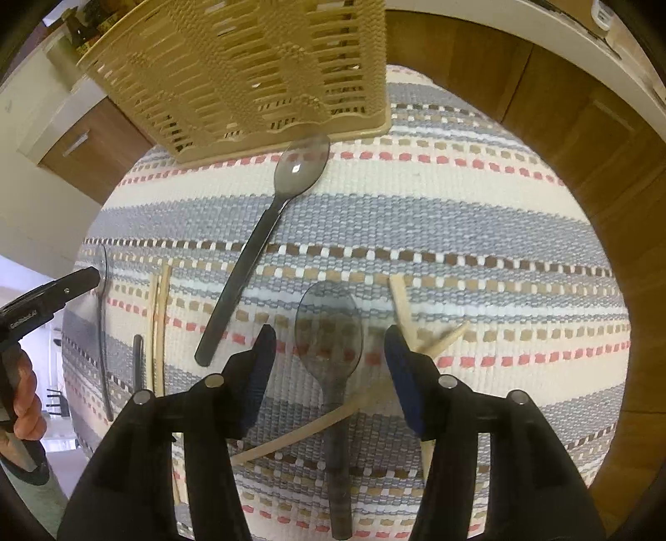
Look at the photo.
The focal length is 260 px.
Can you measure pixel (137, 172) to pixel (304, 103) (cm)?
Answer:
My estimate is 20.8 centimeters.
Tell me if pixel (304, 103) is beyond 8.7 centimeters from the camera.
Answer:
Yes.
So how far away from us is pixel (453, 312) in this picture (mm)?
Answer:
Around 126 millimeters.
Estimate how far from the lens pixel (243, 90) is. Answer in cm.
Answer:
Looks like 11.8 centimeters.
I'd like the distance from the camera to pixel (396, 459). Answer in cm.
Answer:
Its depth is about 11.0 centimeters.
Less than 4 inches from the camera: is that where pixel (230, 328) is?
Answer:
No.
